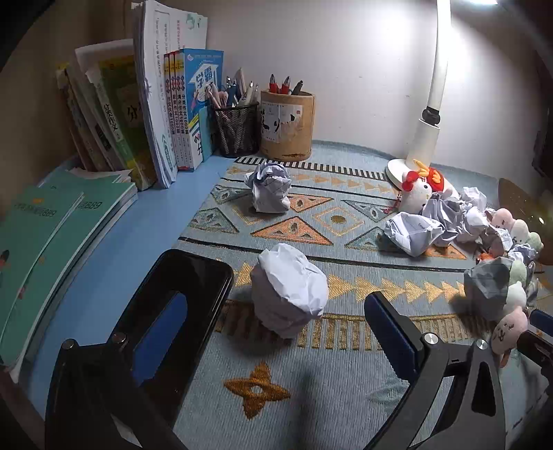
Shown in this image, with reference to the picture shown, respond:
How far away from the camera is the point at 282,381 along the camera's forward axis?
120 mm

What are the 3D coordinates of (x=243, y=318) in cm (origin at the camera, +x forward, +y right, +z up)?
(15.7, -2.4, -6.9)

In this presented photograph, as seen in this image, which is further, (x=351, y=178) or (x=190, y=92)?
(x=351, y=178)

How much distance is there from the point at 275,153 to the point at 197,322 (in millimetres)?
300

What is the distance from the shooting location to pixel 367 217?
0.830 feet

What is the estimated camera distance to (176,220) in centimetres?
24.3

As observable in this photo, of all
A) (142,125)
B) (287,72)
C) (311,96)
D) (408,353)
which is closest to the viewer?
(408,353)

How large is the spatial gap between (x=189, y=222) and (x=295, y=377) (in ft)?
0.657

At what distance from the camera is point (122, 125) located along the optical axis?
22.7 centimetres

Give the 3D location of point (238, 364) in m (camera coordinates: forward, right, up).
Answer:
(0.128, -0.025, -0.095)

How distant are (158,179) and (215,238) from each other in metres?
0.160

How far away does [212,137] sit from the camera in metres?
0.371

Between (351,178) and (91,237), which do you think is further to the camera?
(351,178)

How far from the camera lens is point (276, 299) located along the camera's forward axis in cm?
11.4

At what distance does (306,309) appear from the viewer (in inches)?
4.27

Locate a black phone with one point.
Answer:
(180, 294)

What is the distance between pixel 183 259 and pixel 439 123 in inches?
20.93

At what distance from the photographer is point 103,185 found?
224 millimetres
